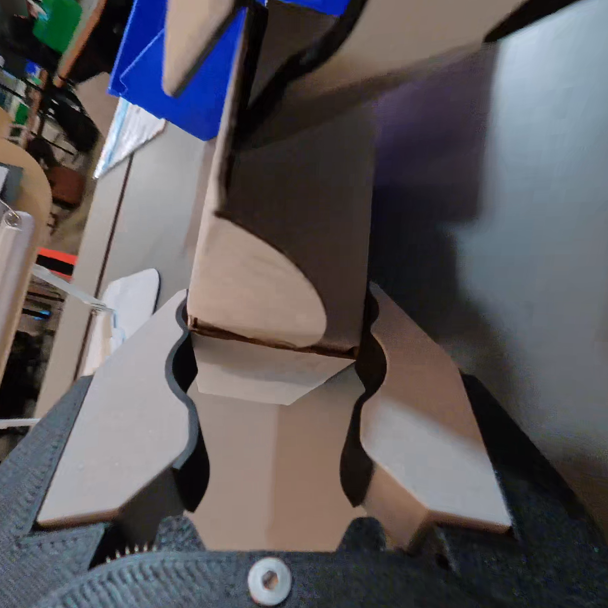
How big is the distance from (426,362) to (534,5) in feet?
0.252

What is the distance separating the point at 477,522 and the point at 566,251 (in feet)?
0.439

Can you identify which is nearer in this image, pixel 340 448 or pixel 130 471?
pixel 130 471

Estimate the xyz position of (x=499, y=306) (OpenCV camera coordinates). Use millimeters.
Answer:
(83, 3, 166)

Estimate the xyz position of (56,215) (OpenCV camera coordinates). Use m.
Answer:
(-3.260, -1.131, 4.649)

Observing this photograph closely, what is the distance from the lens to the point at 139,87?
33.4cm

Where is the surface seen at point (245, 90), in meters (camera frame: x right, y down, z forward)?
(-0.020, -0.067, 0.122)

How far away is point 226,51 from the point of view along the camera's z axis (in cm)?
28.6

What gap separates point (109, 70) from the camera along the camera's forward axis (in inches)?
86.83

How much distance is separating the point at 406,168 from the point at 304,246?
0.438 ft

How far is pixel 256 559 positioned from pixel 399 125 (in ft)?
0.800

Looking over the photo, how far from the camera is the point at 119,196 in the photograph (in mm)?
586

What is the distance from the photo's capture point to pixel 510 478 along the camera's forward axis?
0.069 metres

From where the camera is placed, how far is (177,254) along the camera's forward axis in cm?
39.0

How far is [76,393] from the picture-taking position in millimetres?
81

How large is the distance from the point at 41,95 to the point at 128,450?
4.778 meters

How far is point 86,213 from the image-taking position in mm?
3668

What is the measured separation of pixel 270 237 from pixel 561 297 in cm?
11.9

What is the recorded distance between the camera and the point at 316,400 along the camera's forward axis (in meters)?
0.212
